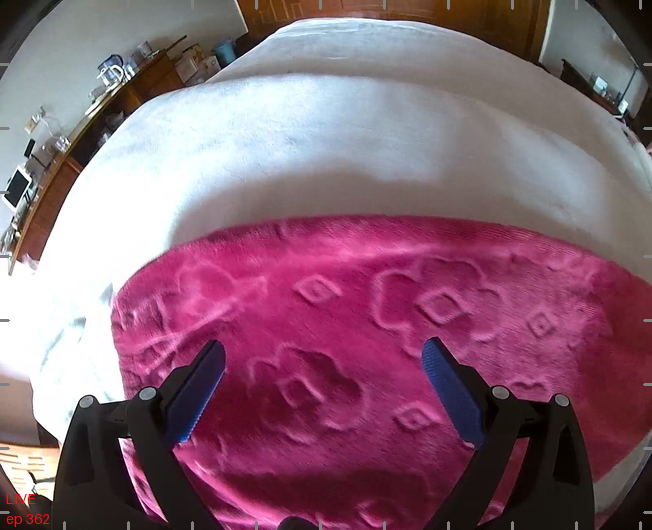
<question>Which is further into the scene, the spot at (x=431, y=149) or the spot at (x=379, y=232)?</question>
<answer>the spot at (x=431, y=149)</answer>
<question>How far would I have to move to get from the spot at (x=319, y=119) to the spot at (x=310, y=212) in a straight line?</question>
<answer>0.168 metres</answer>
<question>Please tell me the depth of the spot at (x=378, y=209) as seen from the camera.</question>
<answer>0.263 metres</answer>
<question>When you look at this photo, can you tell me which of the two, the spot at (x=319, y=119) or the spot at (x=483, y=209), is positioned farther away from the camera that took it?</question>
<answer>the spot at (x=319, y=119)</answer>
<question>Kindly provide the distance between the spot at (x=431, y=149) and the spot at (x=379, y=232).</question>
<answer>0.168 metres</answer>
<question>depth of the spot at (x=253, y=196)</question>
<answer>0.293 metres</answer>
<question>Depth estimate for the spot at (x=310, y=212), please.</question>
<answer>0.271 metres</answer>
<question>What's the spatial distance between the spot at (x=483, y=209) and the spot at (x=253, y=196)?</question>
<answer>0.277 metres</answer>
